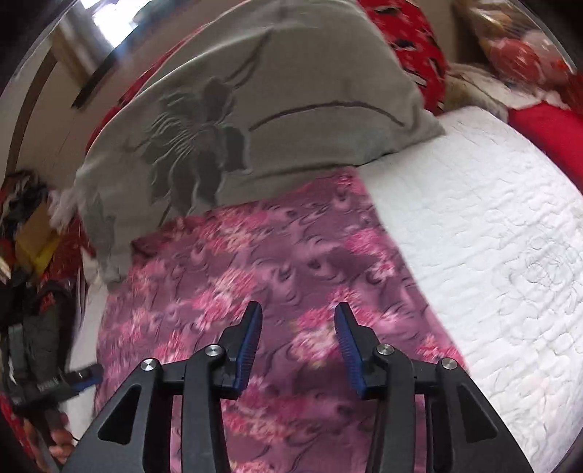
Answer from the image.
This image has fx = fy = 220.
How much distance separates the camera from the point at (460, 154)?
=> Estimated at 20.4 cm.
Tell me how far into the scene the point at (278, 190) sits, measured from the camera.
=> It's about 25.5 cm away.
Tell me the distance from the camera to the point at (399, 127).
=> 22.1 cm, roughly.
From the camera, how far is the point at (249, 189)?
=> Around 25.3 cm.
